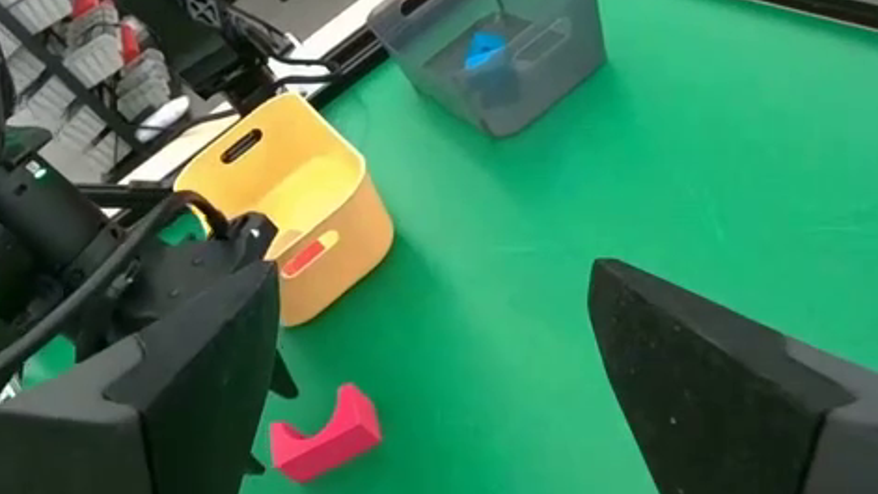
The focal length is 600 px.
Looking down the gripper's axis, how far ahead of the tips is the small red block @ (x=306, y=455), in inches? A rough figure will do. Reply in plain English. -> Along where the gripper points, the separation between its tips and the small red block @ (x=306, y=455) is 7 in.
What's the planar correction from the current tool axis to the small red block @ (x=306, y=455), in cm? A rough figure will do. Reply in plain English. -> To line the gripper up with the small red block @ (x=306, y=455) in its own frame, it should move 5 cm to the left and 23 cm down.
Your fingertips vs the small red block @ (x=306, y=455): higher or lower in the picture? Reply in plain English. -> The fingertips are higher in the picture.
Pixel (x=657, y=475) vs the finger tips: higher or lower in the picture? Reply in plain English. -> Pixel (x=657, y=475) is lower in the picture.
